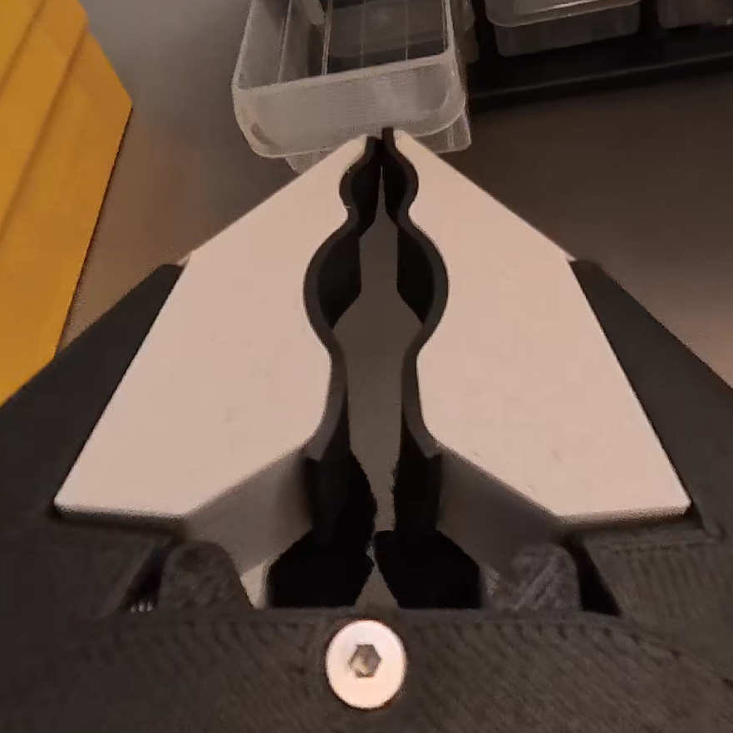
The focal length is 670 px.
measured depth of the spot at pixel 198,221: 278mm
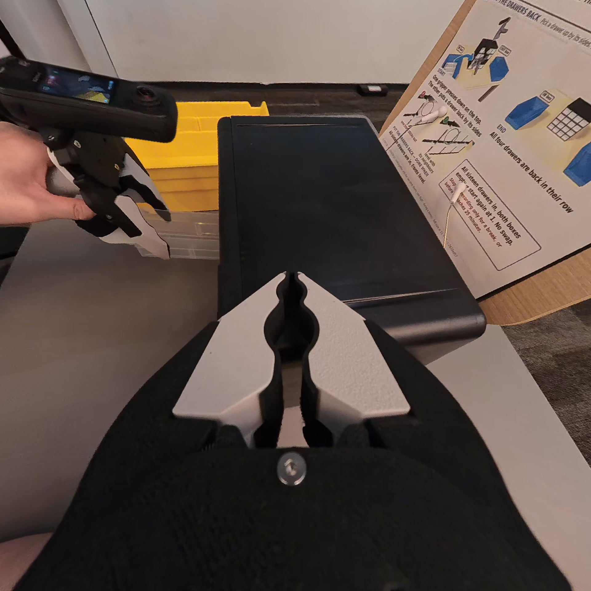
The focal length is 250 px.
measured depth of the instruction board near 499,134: 238mm
